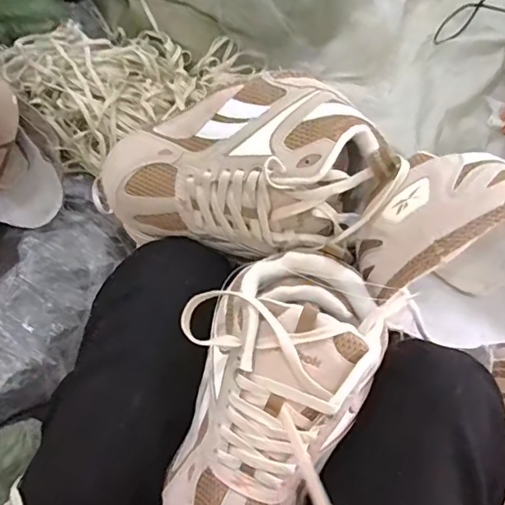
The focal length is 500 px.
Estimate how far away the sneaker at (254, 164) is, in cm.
40.4
